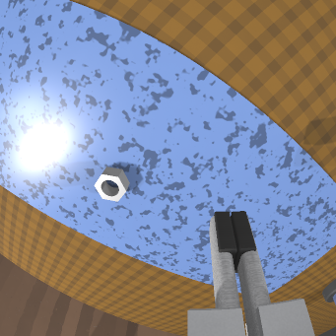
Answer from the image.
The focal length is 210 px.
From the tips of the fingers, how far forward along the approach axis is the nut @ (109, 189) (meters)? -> approximately 0.069 meters
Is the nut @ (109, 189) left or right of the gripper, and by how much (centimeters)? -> left: 9.4 centimeters
